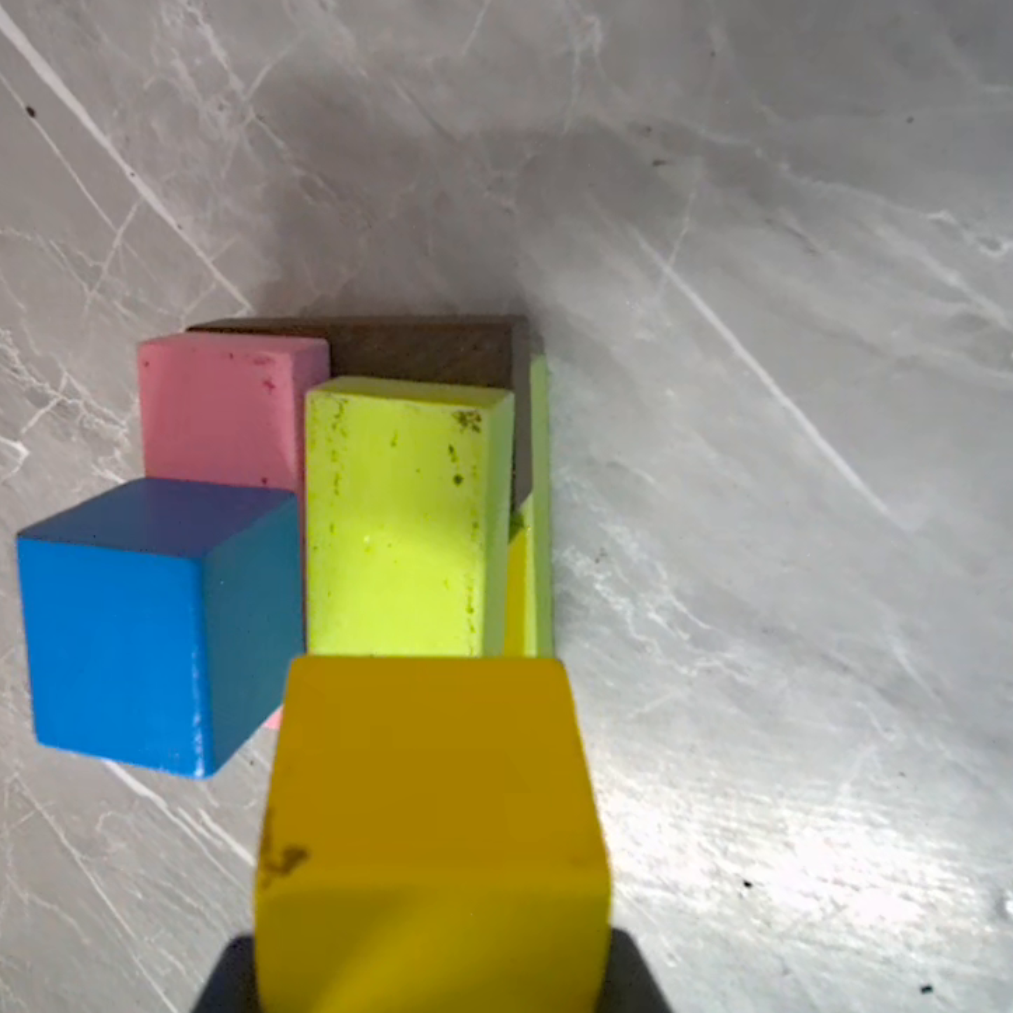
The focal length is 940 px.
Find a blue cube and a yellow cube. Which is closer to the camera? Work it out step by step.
Blue cube: at (166, 569), depth ≈ 12.1 cm
Yellow cube: at (436, 856), depth ≈ 7.9 cm
Compare the depths: 7.9 < 12.1
Closer: yellow cube
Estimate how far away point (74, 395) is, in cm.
21.4
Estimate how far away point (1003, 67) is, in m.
0.144
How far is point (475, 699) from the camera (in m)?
0.096
